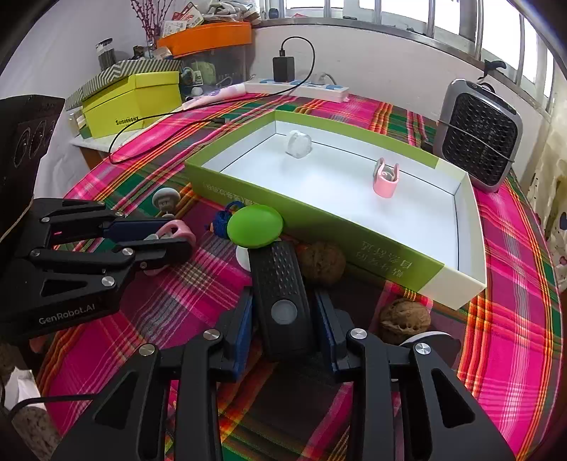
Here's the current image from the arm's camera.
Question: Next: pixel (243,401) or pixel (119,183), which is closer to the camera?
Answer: pixel (243,401)

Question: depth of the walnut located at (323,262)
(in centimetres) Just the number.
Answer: 12.1

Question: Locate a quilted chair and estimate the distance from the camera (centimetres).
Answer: Not visible.

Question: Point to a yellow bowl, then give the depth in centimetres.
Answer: Not in this picture.

